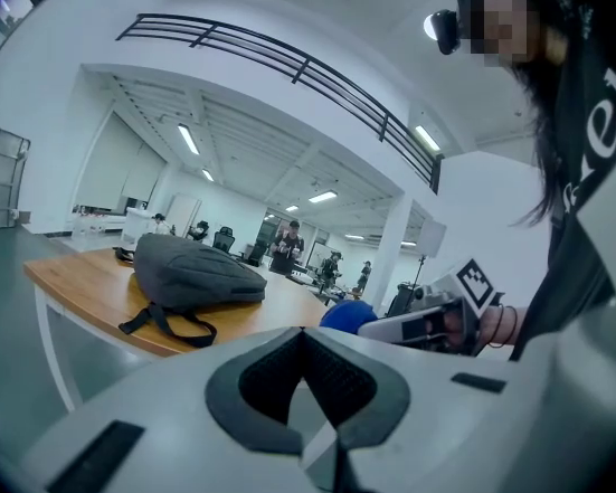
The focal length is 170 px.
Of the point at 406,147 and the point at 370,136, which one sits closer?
the point at 370,136

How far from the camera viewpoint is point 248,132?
2549 millimetres

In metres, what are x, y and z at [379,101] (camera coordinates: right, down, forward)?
(1.327, -2.619, 2.367)

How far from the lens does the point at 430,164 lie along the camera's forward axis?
2.991m

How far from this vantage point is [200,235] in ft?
17.316

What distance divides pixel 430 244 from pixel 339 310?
2109 millimetres

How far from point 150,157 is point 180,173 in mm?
1215

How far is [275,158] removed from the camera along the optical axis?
128.97 inches

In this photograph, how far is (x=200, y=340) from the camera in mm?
269

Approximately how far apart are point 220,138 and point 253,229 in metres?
3.103

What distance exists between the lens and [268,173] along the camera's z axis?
14.027ft

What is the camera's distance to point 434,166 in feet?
9.866

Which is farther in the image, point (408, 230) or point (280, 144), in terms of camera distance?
point (408, 230)

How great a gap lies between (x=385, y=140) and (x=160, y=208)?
6.842 meters

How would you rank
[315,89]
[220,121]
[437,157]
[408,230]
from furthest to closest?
[408,230] → [437,157] → [220,121] → [315,89]

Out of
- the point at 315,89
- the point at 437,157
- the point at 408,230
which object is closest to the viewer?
the point at 315,89

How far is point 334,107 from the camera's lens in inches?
73.68

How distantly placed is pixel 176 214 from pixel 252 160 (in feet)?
11.819

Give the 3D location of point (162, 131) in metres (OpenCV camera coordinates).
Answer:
(-3.750, -3.001, 2.985)

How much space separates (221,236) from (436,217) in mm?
4756

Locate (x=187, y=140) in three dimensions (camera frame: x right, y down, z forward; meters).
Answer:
(-2.408, -2.141, 2.585)

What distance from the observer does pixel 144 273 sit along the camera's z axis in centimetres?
30.2

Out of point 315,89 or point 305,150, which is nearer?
point 315,89
